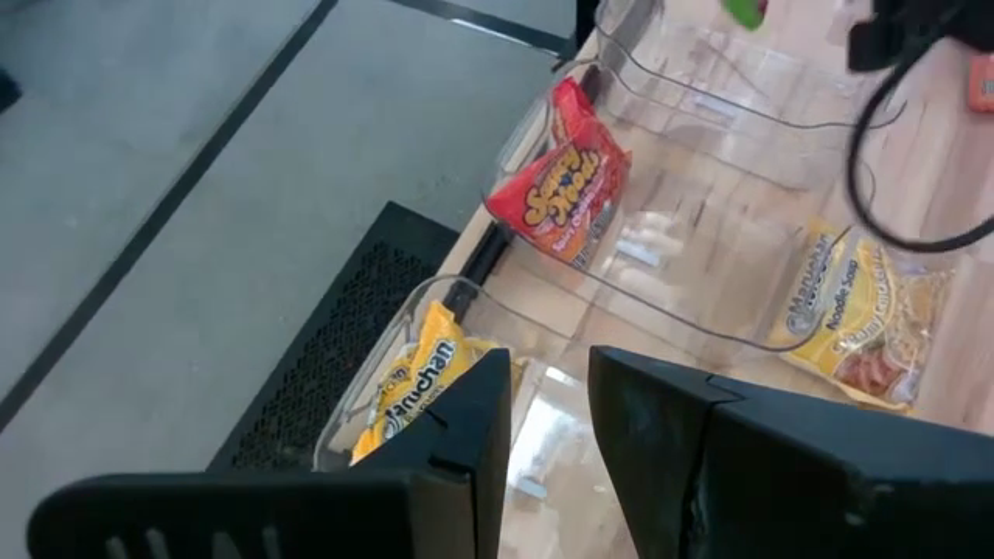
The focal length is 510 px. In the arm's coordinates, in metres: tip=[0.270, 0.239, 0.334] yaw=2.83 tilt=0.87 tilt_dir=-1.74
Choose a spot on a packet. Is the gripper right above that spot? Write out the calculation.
Packet: pixel (556, 199)
Spot straight below the gripper: (588, 511)
Gap right in the image ≈ -0.004 m
Gap up in the image ≈ 0.230 m
Image right, in the arm's axes = (cos(yaw), sin(yaw)) = (cos(2.83), sin(2.83)) = (-0.952, 0.307)
Image up, in the arm's axes = (-sin(yaw), cos(yaw)) = (-0.307, -0.952)
Move = gap right * image right + gap up * image up = -0.004 * (-0.952, 0.307) + 0.230 * (-0.307, -0.952) = (-0.067, -0.220) m
Target = tip + move = (0.270, 0.239) + (-0.067, -0.220) = (0.203, 0.019) m
Length of the move = sqrt((-0.067)^2 + (-0.220)^2) = 0.230 m
Lined up (within 0.02 m)? 0.230 >= 0.02, so no
